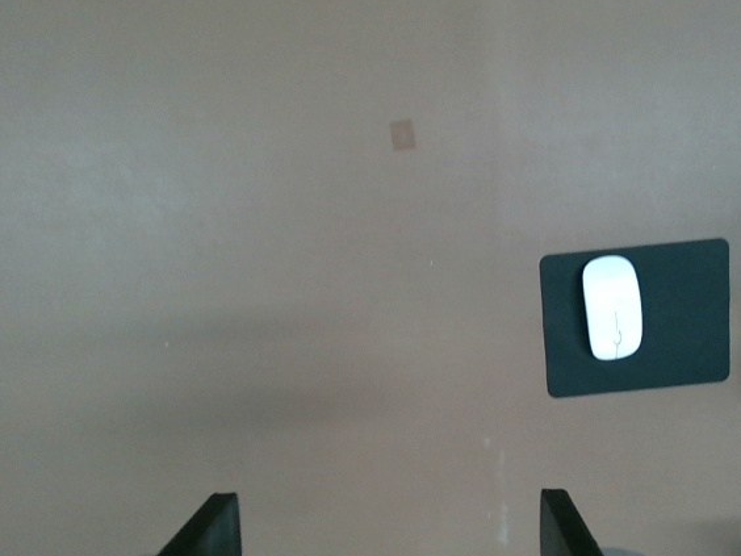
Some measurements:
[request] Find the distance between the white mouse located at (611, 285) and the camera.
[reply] 21.3in
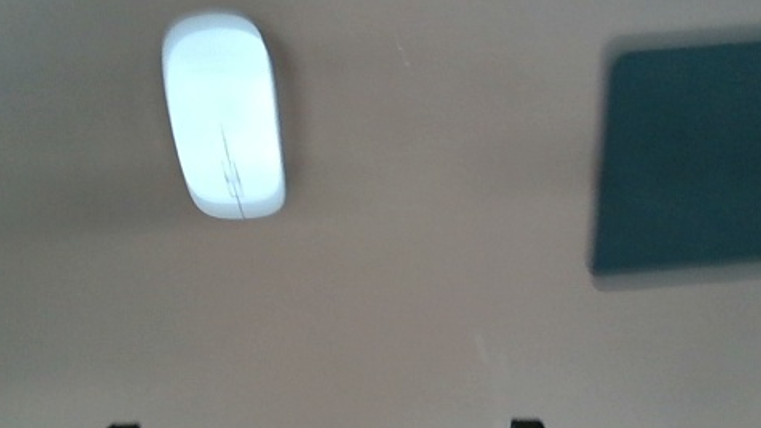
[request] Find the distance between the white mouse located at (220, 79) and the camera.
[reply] 13.3in
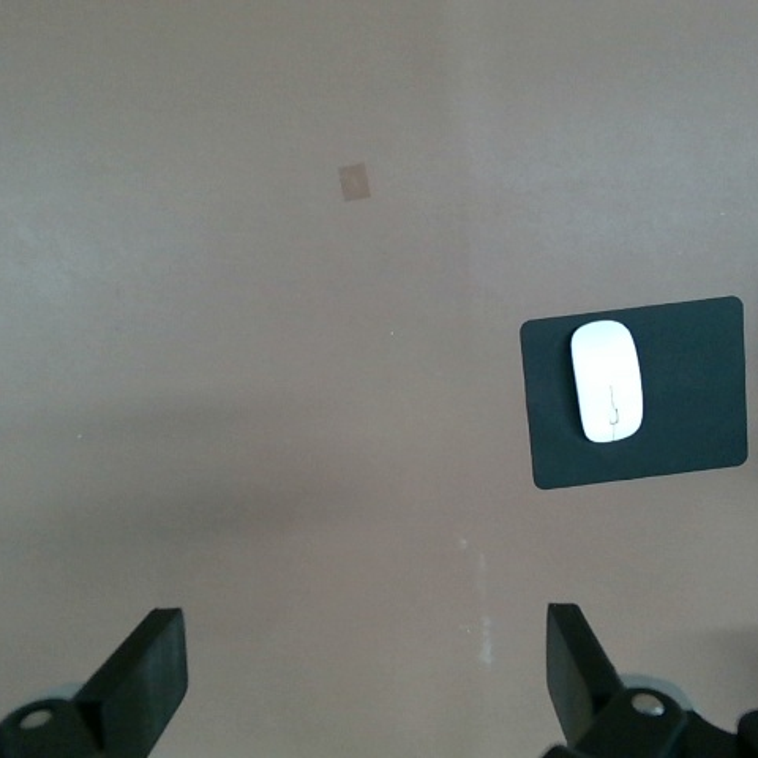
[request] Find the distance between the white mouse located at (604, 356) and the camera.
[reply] 21.7in
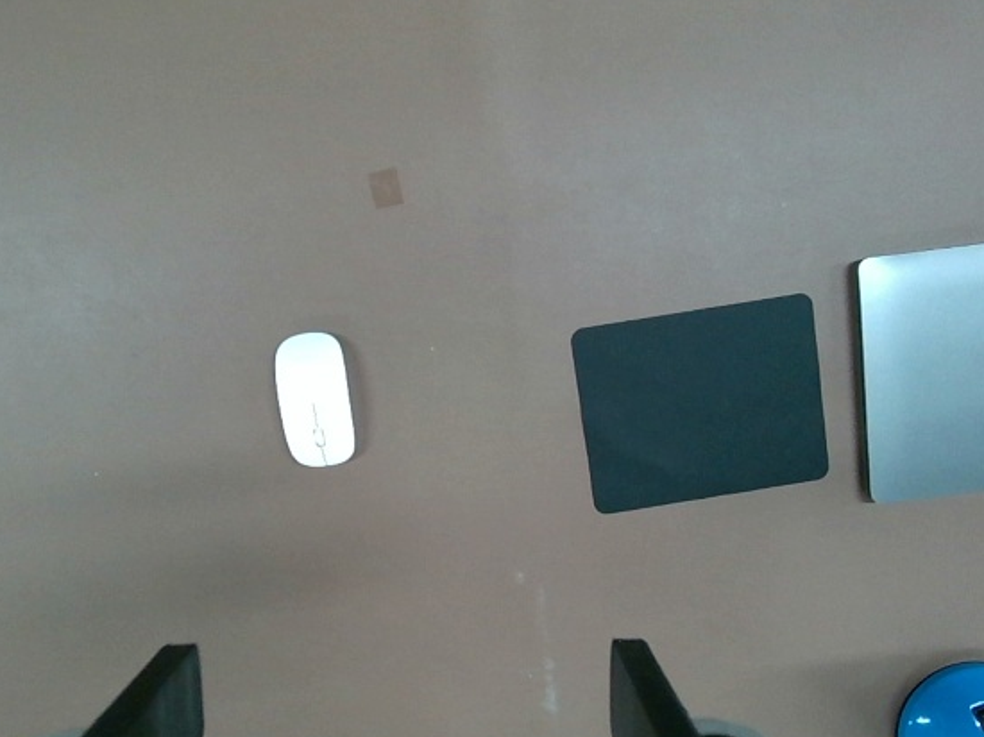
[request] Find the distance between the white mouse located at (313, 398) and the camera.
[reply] 22.7in
